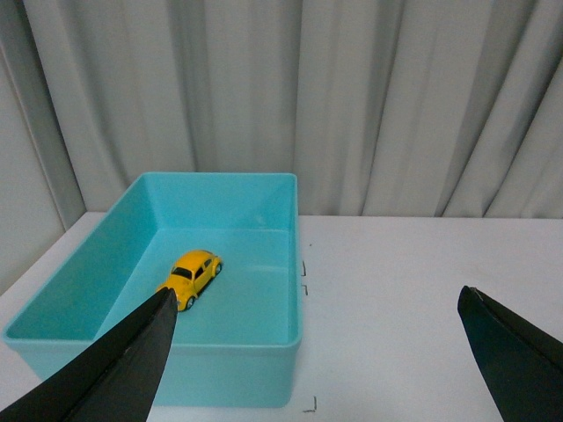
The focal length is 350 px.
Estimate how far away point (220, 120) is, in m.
0.498
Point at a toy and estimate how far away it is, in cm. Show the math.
Position in the image: (198, 267)
Opposite edges: (174, 263), (204, 288)
Span in pixels = sqrt((204 - 174)^2 + (288 - 263)^2) = 39 px
Real span ≈ 4.9 cm
Depth = focal length * real span / span in pixels = 350 * 4.9 / 39 = 44.0 cm
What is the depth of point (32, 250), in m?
0.507
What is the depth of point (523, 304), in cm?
45.4
